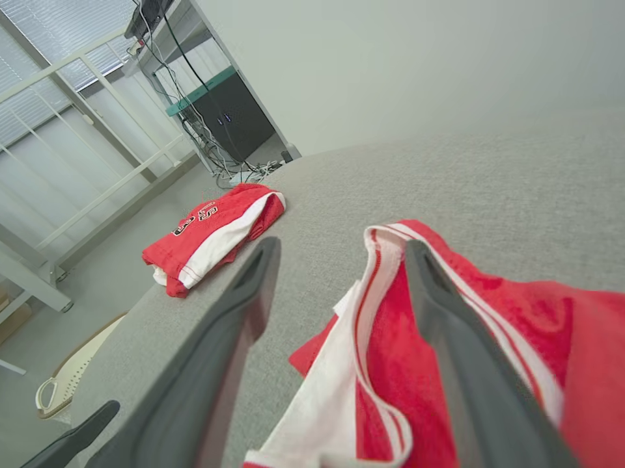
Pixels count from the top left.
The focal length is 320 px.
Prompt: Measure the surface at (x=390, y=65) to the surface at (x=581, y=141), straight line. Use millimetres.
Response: 502 mm

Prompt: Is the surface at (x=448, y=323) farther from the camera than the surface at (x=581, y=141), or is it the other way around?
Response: The surface at (x=581, y=141)

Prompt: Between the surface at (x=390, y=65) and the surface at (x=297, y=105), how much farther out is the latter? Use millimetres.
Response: 264 mm

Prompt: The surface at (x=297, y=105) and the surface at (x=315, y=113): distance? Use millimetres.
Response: 63 mm

